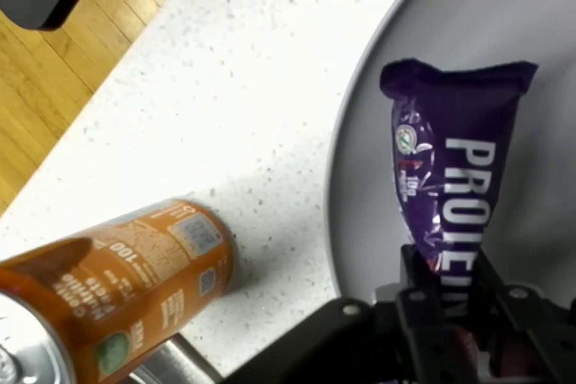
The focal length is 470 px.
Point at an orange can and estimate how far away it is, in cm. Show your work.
Position in the image: (116, 281)
Opposite edges: (42, 246), (127, 375)
Size in the image = √((127 - 42)² + (375 - 246)²) = 154 px
True size ≈ 5.3 cm
Distance = focal length · true size / size in the image = 470 · 5.3 / 154 = 16.2 cm
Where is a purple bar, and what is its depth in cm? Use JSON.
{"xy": [454, 160], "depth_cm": 13.4}
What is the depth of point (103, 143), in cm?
23.2
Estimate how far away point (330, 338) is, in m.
0.11
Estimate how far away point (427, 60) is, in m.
0.18
